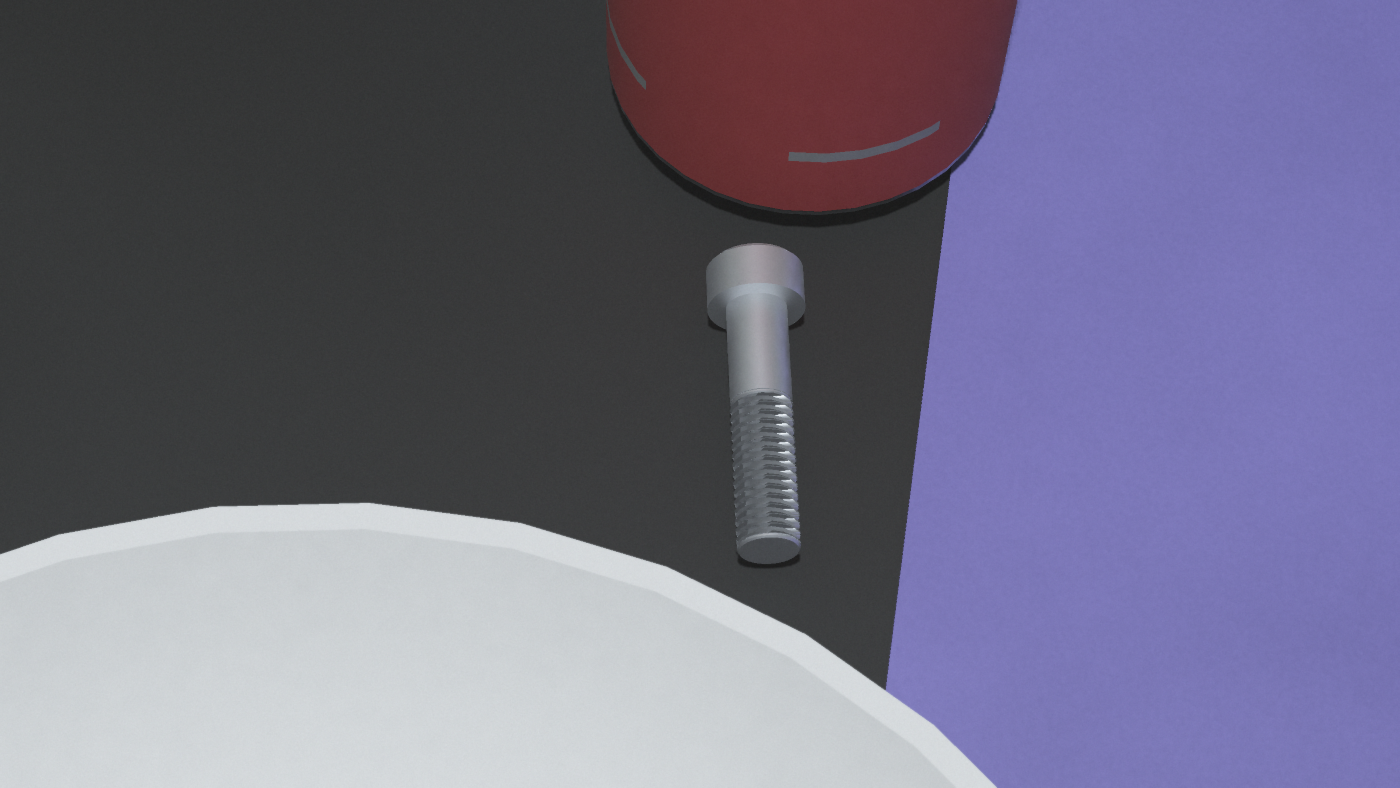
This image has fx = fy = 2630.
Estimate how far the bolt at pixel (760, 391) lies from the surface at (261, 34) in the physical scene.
0.091 m
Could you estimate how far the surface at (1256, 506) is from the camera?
0.326 m
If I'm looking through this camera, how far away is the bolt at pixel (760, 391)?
0.322 m
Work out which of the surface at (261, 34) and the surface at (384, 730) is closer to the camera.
the surface at (384, 730)
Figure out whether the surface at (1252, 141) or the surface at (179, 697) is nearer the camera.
the surface at (179, 697)
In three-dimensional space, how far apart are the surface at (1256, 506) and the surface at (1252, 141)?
0.055 m
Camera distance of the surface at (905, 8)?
0.305 m
